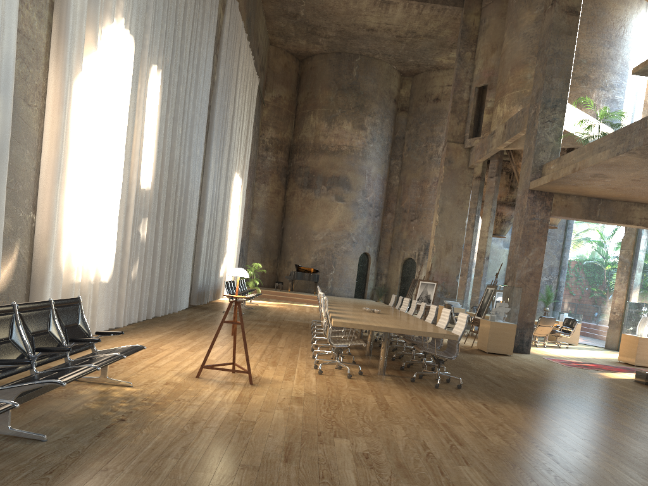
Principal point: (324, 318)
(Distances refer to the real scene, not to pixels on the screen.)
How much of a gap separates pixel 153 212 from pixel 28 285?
13.6 feet

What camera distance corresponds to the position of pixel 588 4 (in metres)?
15.4

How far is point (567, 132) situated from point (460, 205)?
228 inches

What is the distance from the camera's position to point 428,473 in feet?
13.1

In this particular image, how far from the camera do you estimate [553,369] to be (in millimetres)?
10982

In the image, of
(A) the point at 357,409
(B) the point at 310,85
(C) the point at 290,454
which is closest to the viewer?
(C) the point at 290,454

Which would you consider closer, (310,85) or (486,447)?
(486,447)

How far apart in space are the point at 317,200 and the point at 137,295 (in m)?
17.6

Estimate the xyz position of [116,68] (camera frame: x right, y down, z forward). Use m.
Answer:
(-2.83, -3.40, 7.58)

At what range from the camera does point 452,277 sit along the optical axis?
792 inches

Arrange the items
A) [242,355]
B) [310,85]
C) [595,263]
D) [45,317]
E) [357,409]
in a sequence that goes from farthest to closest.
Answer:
1. [595,263]
2. [310,85]
3. [242,355]
4. [357,409]
5. [45,317]

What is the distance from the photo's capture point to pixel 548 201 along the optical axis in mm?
13058

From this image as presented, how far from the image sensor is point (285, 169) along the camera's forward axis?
27.5 metres

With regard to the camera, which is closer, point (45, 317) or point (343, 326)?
point (45, 317)

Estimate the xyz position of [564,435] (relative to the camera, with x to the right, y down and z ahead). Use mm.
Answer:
(2430, 1182, 5627)

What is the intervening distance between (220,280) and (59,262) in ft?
38.6

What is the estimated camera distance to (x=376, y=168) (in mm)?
26740

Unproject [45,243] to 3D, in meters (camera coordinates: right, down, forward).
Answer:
(-3.15, -0.85, 6.31)

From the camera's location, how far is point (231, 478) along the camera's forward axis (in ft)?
11.3

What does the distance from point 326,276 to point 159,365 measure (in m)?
20.0

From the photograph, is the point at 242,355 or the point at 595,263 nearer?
the point at 242,355

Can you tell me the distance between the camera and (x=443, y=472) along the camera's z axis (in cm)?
405

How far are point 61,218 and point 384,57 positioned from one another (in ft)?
74.9
